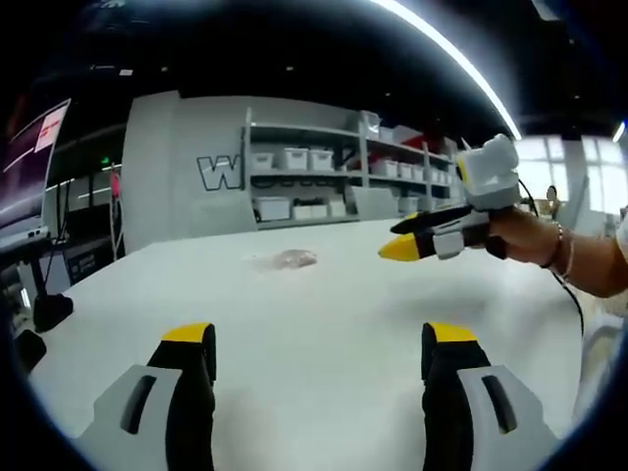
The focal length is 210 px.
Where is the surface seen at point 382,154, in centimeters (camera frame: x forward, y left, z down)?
(319.7, -109.1, -136.4)

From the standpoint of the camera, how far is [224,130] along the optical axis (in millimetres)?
2390

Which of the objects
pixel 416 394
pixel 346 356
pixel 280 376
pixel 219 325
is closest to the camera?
pixel 416 394

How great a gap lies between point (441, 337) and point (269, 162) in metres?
2.416

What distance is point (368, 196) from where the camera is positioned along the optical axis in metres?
1.513

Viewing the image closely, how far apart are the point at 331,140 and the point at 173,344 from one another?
299.8 cm

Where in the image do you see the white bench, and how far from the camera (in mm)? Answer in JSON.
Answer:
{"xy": [324, 314], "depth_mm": 222}

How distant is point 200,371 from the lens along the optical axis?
59 mm

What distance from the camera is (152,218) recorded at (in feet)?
6.341

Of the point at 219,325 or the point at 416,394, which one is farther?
the point at 219,325

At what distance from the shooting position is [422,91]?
2530 millimetres

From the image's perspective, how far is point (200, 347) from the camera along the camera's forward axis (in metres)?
0.072

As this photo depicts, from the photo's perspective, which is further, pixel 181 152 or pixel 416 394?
pixel 181 152

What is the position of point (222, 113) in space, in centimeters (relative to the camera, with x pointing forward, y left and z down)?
(234.2, 134.4, -172.7)

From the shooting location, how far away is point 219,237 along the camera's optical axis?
902 millimetres

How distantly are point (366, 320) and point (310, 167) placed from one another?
229.7 centimetres

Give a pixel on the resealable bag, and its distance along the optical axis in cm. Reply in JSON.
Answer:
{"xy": [292, 258], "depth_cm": 41.6}

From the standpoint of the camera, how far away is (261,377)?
0.124m

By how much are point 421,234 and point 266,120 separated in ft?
10.152
